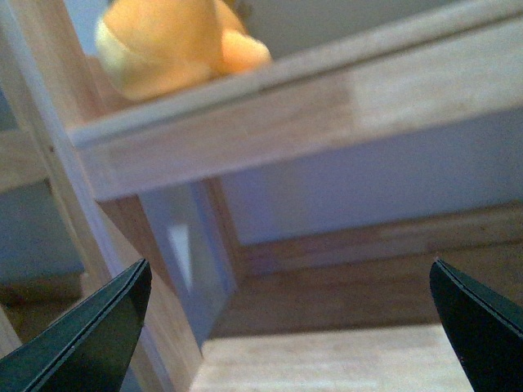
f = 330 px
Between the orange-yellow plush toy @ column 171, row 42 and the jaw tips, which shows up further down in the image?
the jaw tips
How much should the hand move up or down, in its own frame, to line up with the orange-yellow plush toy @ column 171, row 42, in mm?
49 mm up
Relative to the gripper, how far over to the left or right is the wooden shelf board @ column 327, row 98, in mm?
38 mm right
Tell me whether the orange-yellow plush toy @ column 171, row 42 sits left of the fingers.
yes
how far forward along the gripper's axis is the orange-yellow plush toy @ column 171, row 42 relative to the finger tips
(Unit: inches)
8.3 in
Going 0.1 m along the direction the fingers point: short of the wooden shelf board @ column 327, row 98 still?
yes
